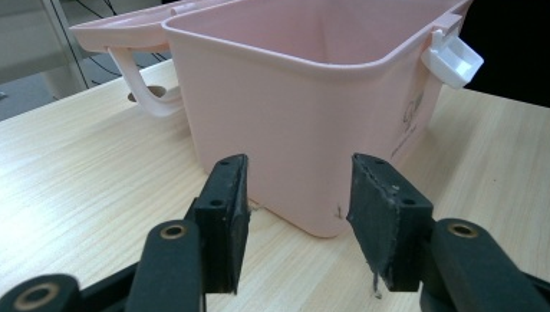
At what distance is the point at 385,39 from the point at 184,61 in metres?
0.217

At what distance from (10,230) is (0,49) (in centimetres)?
136.7

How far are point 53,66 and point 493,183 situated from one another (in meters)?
1.622

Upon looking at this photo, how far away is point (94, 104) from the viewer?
39.7cm

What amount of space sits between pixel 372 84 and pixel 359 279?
0.121 metres

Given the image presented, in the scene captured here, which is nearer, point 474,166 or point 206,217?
point 206,217

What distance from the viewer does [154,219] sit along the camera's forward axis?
0.783 ft

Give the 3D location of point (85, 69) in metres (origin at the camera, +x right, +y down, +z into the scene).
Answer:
(-0.872, -0.397, 1.427)

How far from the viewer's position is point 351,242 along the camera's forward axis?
21.6 cm

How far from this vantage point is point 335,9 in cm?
33.9

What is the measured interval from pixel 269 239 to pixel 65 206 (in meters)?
0.171

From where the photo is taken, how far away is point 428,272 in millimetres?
70

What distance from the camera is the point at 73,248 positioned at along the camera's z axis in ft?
0.718

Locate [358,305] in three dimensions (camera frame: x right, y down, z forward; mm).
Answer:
(49, 87, 181)

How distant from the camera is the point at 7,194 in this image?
26.5cm

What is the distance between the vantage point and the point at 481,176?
0.878 feet

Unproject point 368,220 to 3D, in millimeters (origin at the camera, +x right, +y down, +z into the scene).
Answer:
(26, 18, 87)

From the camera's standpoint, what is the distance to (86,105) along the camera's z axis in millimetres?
393

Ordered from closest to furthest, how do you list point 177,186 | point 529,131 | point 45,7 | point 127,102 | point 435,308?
point 435,308, point 177,186, point 529,131, point 127,102, point 45,7

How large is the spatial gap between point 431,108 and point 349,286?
19.2cm

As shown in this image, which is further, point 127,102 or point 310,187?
point 127,102

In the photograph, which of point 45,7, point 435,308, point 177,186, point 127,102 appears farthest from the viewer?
point 45,7

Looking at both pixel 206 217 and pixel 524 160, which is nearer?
pixel 206 217
